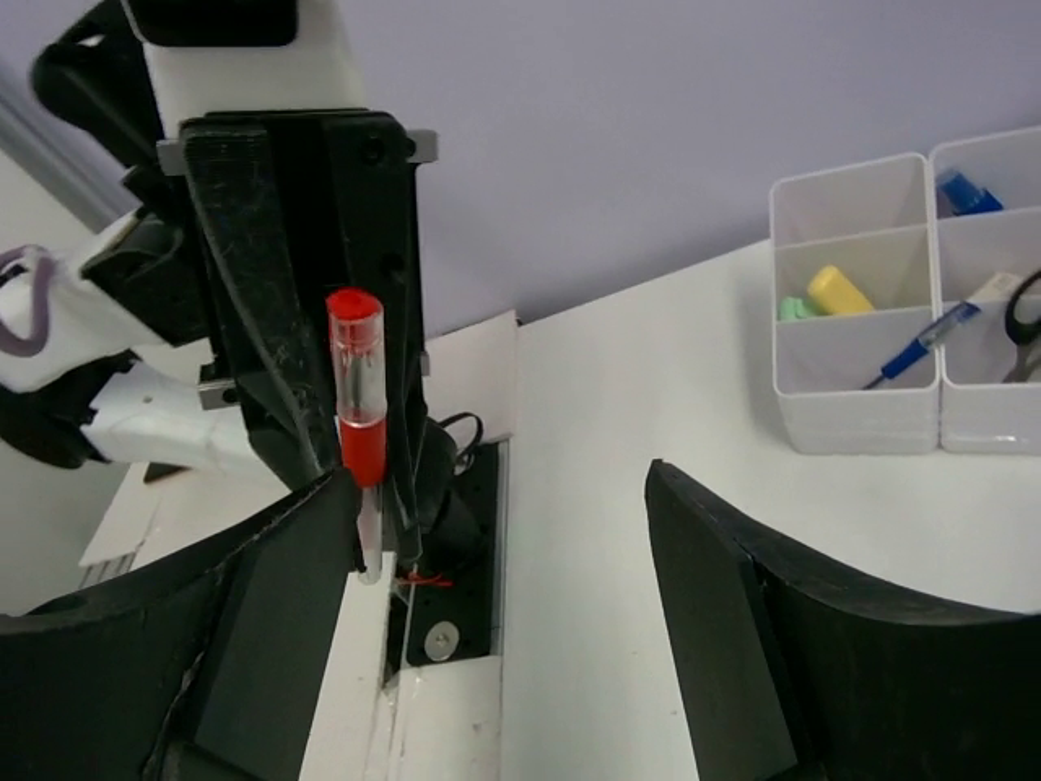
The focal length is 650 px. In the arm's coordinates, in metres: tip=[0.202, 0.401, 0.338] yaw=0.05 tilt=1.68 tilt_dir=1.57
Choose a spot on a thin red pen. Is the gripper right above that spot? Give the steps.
Thin red pen: at (357, 391)
Where the gripper would land: below the picture
Gap right in the picture ≈ -0.019 m
Gap up in the picture ≈ 0.004 m
Picture right, in the arm's axes = (cos(yaw), sin(yaw)) = (cos(0.05), sin(0.05)) = (0.999, 0.050)
Picture up, in the arm's axes = (-sin(yaw), cos(yaw)) = (-0.050, 0.999)
Move = gap right * picture right + gap up * picture up = -0.019 * (0.999, 0.050) + 0.004 * (-0.050, 0.999) = (-0.019, 0.003) m
Goal = tip + move = (0.202, 0.401) + (-0.019, 0.003) = (0.183, 0.404) m
Distance to move = sqrt((-0.019)^2 + 0.003^2) = 0.019 m
Lined up (within 0.02 m)? 0.019 < 0.02, so yes
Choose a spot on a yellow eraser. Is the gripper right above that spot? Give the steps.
Yellow eraser: at (841, 290)
Where the gripper would land: below the picture
Gap right in the picture ≈ 0.150 m
Gap up in the picture ≈ 0.249 m
Picture right, in the arm's axes = (cos(yaw), sin(yaw)) = (cos(0.05), sin(0.05)) = (0.999, 0.050)
Picture up, in the arm's axes = (-sin(yaw), cos(yaw)) = (-0.050, 0.999)
Move = gap right * picture right + gap up * picture up = 0.150 * (0.999, 0.050) + 0.249 * (-0.050, 0.999) = (0.137, 0.256) m
Goal = tip + move = (0.202, 0.401) + (0.137, 0.256) = (0.339, 0.657) m
Distance to move = sqrt(0.137^2 + 0.256^2) = 0.290 m
Lined up (within 0.02 m)? 0.290 >= 0.02, so no
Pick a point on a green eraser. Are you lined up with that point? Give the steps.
Green eraser: at (794, 308)
Where the gripper would land: below the picture
Gap right in the picture ≈ 0.122 m
Gap up in the picture ≈ 0.262 m
Picture right, in the arm's axes = (cos(yaw), sin(yaw)) = (cos(0.05), sin(0.05)) = (0.999, 0.050)
Picture up, in the arm's axes = (-sin(yaw), cos(yaw)) = (-0.050, 0.999)
Move = gap right * picture right + gap up * picture up = 0.122 * (0.999, 0.050) + 0.262 * (-0.050, 0.999) = (0.109, 0.268) m
Goal = tip + move = (0.202, 0.401) + (0.109, 0.268) = (0.311, 0.669) m
Distance to move = sqrt(0.109^2 + 0.268^2) = 0.289 m
Lined up (within 0.02 m)? 0.289 >= 0.02, so no
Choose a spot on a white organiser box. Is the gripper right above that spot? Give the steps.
White organiser box: at (862, 415)
Where the gripper would land: below the picture
Gap right in the picture ≈ 0.138 m
Gap up in the picture ≈ 0.190 m
Picture right, in the arm's axes = (cos(yaw), sin(yaw)) = (cos(0.05), sin(0.05)) = (0.999, 0.050)
Picture up, in the arm's axes = (-sin(yaw), cos(yaw)) = (-0.050, 0.999)
Move = gap right * picture right + gap up * picture up = 0.138 * (0.999, 0.050) + 0.190 * (-0.050, 0.999) = (0.128, 0.197) m
Goal = tip + move = (0.202, 0.401) + (0.128, 0.197) = (0.330, 0.598) m
Distance to move = sqrt(0.128^2 + 0.197^2) = 0.235 m
Lined up (within 0.02 m)? 0.235 >= 0.02, so no
